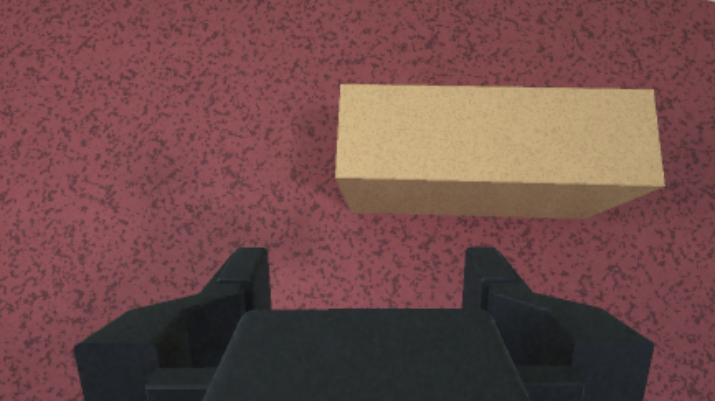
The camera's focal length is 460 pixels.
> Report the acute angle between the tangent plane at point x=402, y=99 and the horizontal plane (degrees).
0 degrees
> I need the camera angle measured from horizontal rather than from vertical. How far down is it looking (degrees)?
77 degrees
